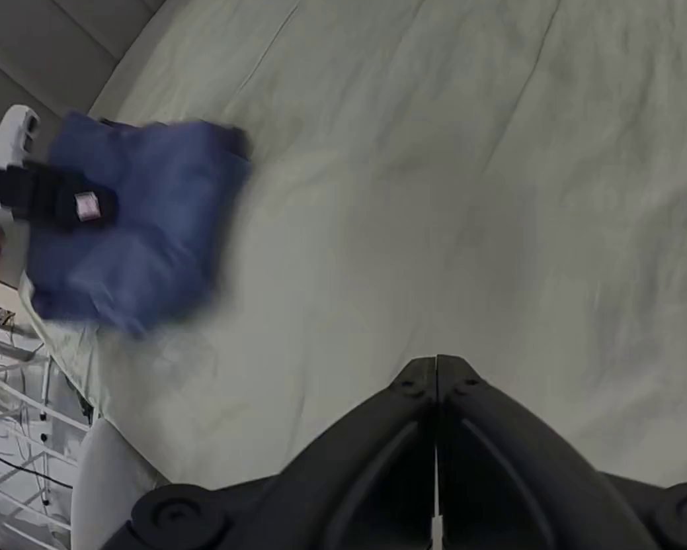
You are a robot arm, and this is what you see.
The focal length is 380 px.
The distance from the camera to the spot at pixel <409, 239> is 20.1 cm.
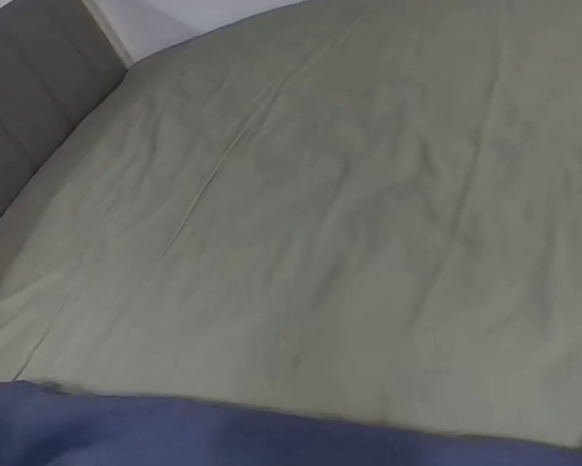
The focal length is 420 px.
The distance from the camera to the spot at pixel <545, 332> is 23.3 cm.
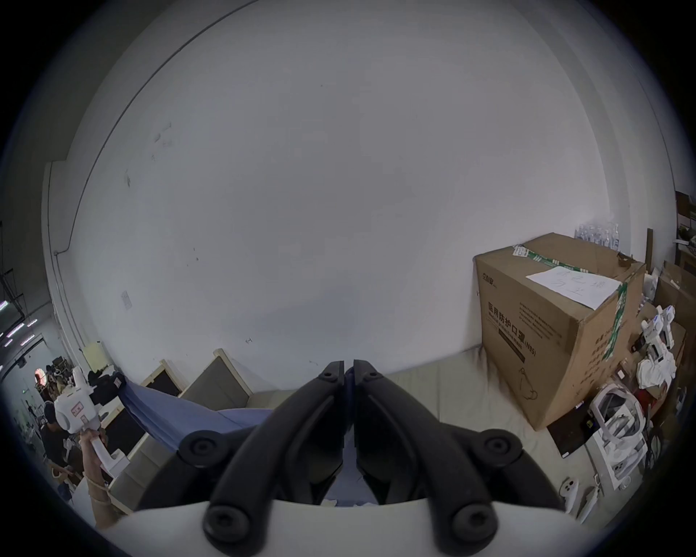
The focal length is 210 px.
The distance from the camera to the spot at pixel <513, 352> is 59.9 cm.
